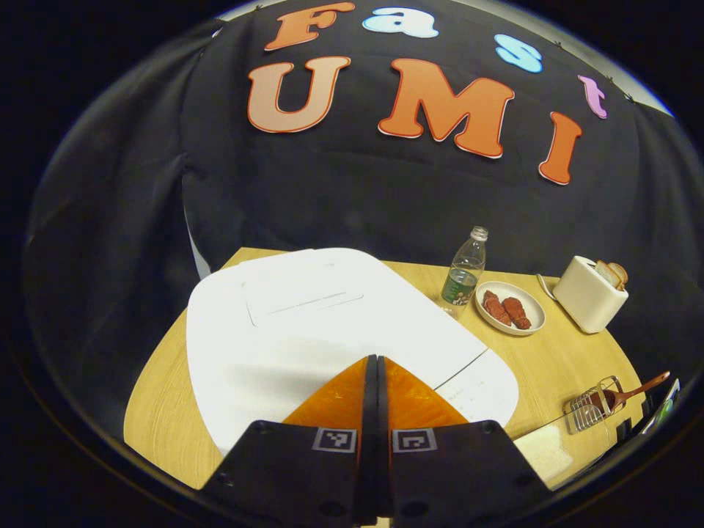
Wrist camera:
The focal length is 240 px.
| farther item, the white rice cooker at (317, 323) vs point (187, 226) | point (187, 226) |
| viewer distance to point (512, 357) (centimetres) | 34.0 |
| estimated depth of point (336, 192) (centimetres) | 62.0 |
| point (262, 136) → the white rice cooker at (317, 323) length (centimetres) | 62.4 |
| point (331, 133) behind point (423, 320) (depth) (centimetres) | 32.9 |
